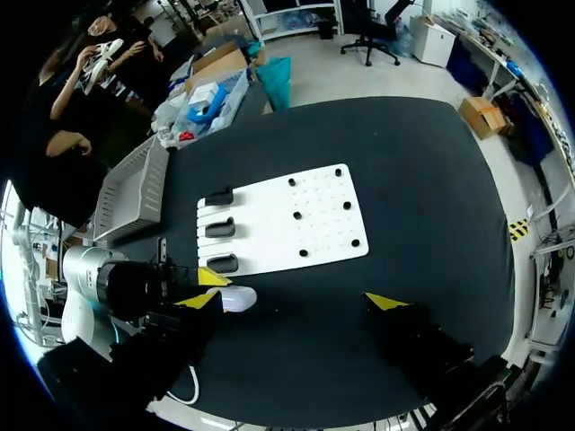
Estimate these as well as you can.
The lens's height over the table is 299 mm.
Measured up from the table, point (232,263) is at 40 mm.
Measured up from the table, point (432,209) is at 0 mm.
